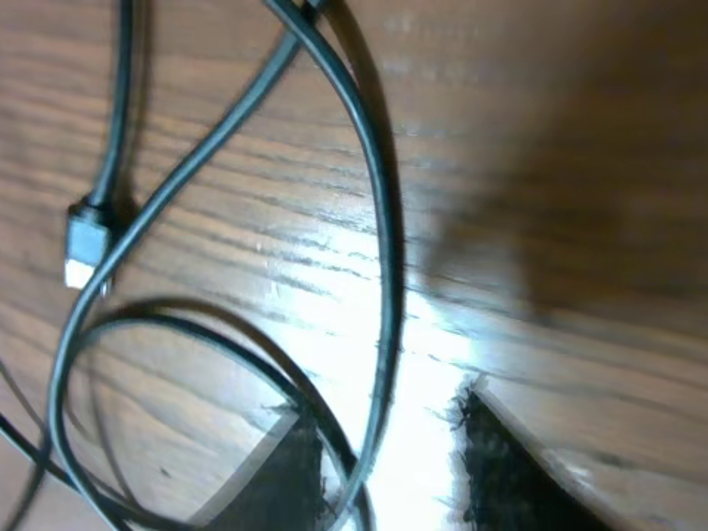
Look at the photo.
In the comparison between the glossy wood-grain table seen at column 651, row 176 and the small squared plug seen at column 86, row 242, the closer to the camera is the glossy wood-grain table.
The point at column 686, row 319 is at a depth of 9.7cm.
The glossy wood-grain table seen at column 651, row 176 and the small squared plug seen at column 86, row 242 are 14.9cm apart.
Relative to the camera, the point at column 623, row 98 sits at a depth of 8.7cm.
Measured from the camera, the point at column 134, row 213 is 14.1cm away.
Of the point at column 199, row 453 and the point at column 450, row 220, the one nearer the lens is the point at column 450, row 220.
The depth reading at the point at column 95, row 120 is 13.4cm.
